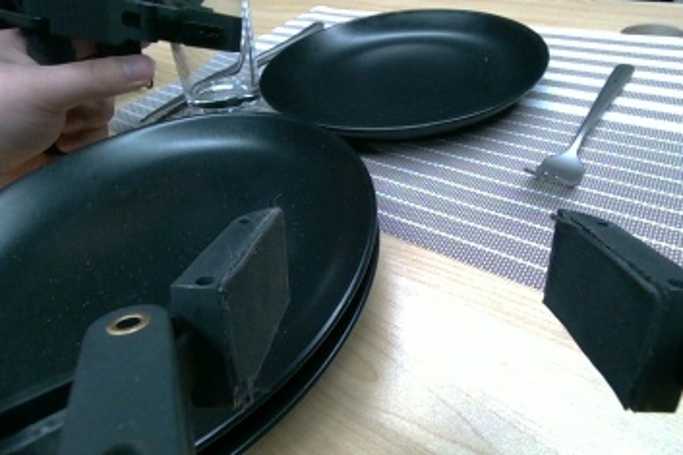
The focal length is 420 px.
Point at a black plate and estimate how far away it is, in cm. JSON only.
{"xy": [405, 74], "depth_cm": 33.5}
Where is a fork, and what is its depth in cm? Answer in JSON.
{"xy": [562, 169], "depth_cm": 23.2}
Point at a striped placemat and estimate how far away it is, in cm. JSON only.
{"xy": [463, 206], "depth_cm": 22.5}
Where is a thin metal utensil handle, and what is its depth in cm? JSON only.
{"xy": [618, 80], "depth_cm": 29.8}
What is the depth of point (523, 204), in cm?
22.2
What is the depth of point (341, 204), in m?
0.20
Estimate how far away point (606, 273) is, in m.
0.08
